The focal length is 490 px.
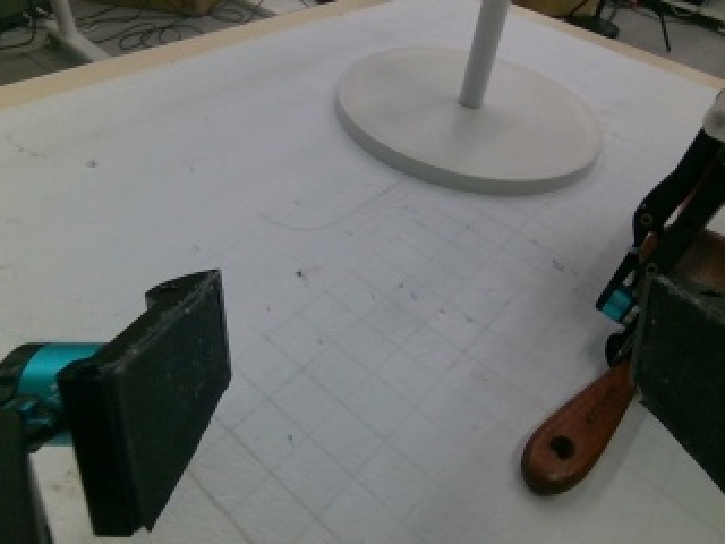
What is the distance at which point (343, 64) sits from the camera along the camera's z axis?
1.428 feet

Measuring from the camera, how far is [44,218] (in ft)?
0.875

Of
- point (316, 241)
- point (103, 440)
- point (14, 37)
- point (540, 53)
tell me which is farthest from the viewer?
point (14, 37)

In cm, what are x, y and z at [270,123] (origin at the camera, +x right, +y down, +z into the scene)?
(-6.6, -10.7, 35.6)

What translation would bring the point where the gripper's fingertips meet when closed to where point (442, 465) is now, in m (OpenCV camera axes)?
(0.018, 0.069, 0.079)

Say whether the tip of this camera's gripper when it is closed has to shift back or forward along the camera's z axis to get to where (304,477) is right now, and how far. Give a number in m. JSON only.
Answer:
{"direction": "forward", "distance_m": 0.071}

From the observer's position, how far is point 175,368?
0.252 ft

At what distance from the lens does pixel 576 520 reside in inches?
7.12

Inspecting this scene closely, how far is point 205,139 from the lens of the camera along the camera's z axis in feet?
1.092

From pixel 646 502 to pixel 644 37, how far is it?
9.584 ft

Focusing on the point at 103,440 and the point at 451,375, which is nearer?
the point at 103,440

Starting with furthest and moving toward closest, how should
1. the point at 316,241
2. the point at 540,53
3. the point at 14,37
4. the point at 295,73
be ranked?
the point at 14,37, the point at 540,53, the point at 295,73, the point at 316,241

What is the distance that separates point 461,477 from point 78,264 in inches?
8.10

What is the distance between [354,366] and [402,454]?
0.146ft

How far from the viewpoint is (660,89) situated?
47.6 cm

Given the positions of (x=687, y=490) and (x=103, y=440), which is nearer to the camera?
(x=103, y=440)

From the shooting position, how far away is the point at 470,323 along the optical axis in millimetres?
243

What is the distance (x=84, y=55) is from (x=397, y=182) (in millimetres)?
1685

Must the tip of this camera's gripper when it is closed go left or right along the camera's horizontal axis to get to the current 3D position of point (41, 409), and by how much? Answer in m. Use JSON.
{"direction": "left", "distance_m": 0.059}

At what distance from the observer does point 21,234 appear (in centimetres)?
25.8

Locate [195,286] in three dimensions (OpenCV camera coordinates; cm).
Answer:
(-3.0, 0.3, 8.9)

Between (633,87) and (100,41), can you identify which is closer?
(633,87)

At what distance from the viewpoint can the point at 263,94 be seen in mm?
385

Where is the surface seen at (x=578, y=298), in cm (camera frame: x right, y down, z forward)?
(11.7, 1.4, 26.2)

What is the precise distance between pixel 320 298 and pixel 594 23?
2.828 metres

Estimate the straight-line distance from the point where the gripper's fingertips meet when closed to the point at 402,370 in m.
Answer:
0.114

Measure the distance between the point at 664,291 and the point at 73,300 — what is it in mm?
238
